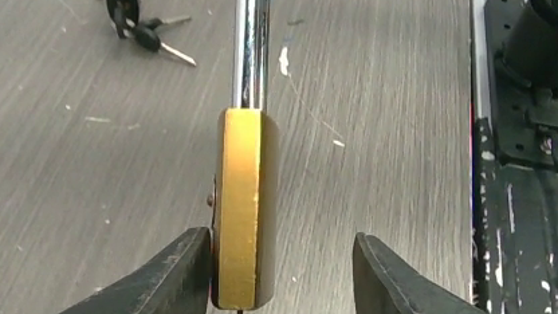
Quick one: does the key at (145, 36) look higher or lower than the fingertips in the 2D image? Higher.
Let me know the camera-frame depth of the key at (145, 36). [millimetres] 402mm.
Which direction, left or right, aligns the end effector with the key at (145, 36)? Left.
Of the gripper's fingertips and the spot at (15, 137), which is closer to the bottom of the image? The gripper's fingertips.
